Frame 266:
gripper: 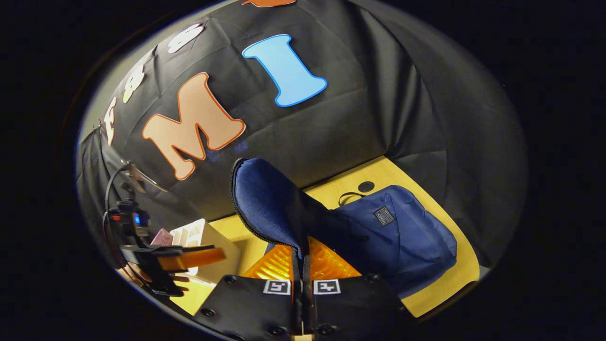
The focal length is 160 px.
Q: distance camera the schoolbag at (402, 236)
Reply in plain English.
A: Roughly 9.7 inches.
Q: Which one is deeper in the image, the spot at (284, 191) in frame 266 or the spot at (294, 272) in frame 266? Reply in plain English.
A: Looks like the spot at (284, 191) in frame 266.
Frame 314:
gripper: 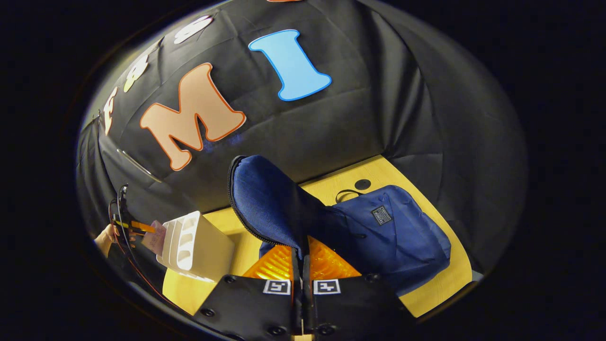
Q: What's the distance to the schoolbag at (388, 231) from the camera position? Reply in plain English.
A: Close to 10.7 inches.
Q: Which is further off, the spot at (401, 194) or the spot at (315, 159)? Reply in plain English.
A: It's the spot at (315, 159).
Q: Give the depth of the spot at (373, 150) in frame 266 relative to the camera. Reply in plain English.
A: Its depth is about 19.6 inches.
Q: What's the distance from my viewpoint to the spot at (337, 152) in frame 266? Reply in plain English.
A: I'd estimate 19.0 inches.
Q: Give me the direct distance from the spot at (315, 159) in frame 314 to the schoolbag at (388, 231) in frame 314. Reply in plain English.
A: roughly 13.1 inches
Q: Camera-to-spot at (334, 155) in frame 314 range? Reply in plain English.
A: The depth is 19.5 inches.
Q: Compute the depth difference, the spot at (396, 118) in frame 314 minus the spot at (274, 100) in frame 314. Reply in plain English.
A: Roughly 2.2 inches farther from the camera.
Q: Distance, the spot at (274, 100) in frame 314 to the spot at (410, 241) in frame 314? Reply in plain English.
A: That's roughly 20.1 inches.
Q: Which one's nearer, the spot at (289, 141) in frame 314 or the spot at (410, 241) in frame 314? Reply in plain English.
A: The spot at (410, 241) in frame 314 is nearer the lens.
